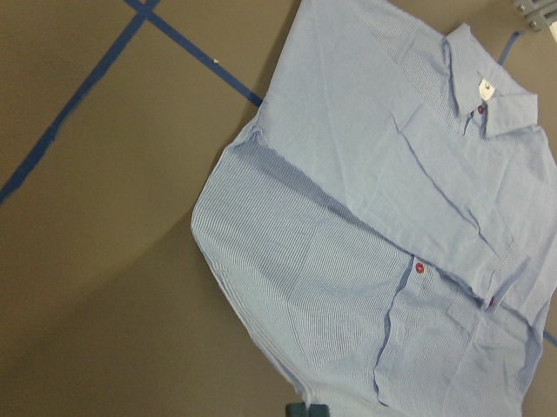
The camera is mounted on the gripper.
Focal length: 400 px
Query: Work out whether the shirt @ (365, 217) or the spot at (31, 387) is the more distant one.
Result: the shirt @ (365, 217)
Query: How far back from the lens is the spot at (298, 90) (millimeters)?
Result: 443mm
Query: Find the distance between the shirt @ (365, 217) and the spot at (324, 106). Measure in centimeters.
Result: 13.6cm
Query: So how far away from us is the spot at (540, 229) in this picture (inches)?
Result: 23.7in
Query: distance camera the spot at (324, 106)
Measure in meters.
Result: 0.454m
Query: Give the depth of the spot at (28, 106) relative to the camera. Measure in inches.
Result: 13.3in
